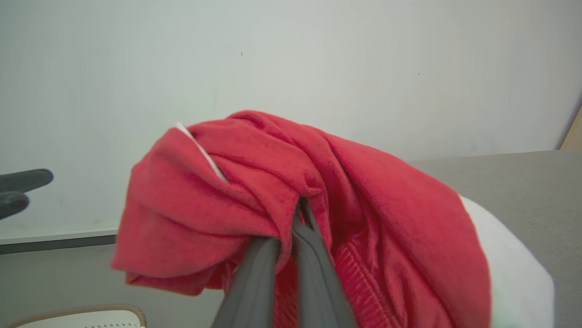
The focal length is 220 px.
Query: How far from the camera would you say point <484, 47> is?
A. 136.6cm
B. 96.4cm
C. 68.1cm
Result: C
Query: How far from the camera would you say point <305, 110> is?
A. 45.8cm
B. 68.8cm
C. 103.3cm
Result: B
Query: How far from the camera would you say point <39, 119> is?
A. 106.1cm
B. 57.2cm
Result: B
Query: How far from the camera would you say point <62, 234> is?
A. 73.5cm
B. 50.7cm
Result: A
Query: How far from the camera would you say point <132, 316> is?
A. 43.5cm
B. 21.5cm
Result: A
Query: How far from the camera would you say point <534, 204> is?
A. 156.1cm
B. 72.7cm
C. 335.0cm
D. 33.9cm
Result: D
